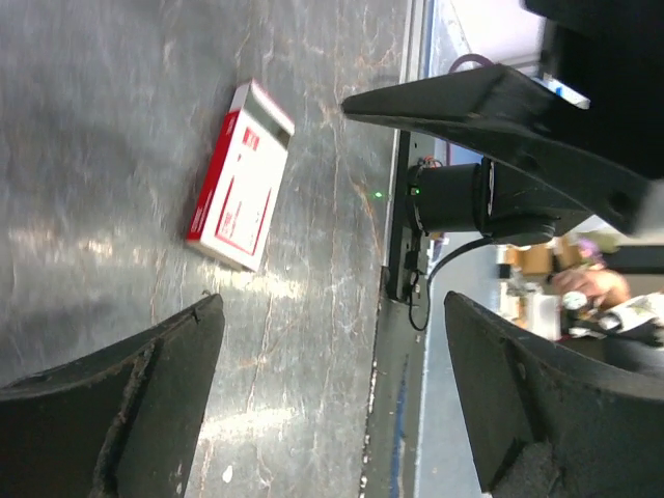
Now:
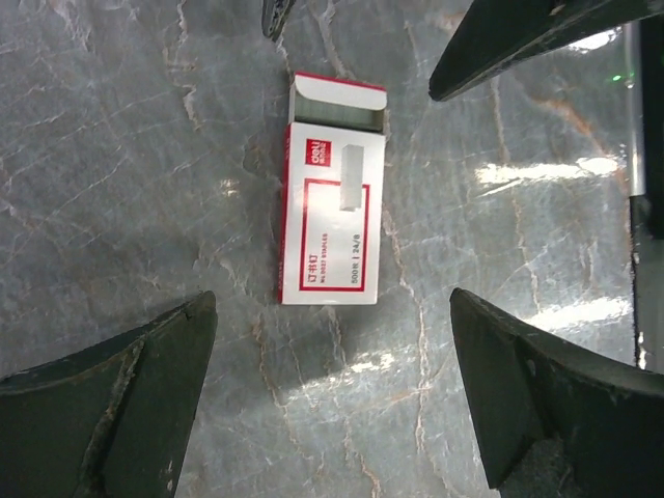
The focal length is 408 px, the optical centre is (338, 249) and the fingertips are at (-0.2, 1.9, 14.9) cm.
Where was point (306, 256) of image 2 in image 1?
[225, 212]
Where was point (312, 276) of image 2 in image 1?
[225, 229]
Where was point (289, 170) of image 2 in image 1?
[231, 142]
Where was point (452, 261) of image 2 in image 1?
[296, 265]
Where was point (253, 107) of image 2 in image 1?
[209, 83]
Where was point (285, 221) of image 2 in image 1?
[217, 178]
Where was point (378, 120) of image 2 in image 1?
[286, 141]
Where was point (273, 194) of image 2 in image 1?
[204, 155]
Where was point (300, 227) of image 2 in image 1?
[227, 187]
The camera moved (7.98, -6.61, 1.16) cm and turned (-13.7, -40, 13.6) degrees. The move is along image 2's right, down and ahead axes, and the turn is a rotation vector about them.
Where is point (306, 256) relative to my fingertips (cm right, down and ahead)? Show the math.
In image 1: (225, 212)
Lens distortion: small
With the camera's turn undone = (225, 212) rotated by (13.7, 40, -13.6) degrees = (504, 95)
Shift in x = 504 - 306 = 198 px
Pixels from centre = 504 - 338 = 166 px
Depth = (focal length * move right - pixels from centre * move ahead) / shift = (408 * 7.98 - 166 * 1.16) / 198 = (3255.84 - 192.56) / 198 = 3063.28 / 198 = 15.5 cm
Right of the camera = (x - centre x) * depth / focal length = (306 - 338) * 15.5 / 408 = -1.2 cm
Down from the camera = (y - centre y) * depth / focal length = (256 - 249) * 15.5 / 408 = 0.3 cm
Offset = (right, down, depth) - fingertips = (-1.2, 0.3, 15.5) - (-0.2, 1.9, 14.9) = (-1.0, -1.6, 0.6) cm
Is that point where the fingertips would close? no
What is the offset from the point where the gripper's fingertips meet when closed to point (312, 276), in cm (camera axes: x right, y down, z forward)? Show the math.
In image 1: (225, 229)
Lens distortion: small
With the camera's turn undone = (225, 229) rotated by (13.7, 40, -13.6) degrees = (509, 114)
Shift in x = 509 - 312 = 197 px
Pixels from centre = 509 - 338 = 171 px
Depth = (focal length * move right - pixels from centre * move ahead) / shift = (408 * 7.98 - 171 * 1.16) / 197 = (3255.84 - 198.36) / 197 = 3057.48 / 197 = 15.5 cm
Right of the camera = (x - centre x) * depth / focal length = (312 - 338) * 15.5 / 408 = -1.0 cm
Down from the camera = (y - centre y) * depth / focal length = (276 - 249) * 15.5 / 408 = 1.0 cm
Offset = (right, down, depth) - fingertips = (-1.0, 1.0, 15.5) - (-0.2, 1.9, 14.9) = (-0.8, -0.9, 0.6) cm
Is that point where the fingertips would close? maybe
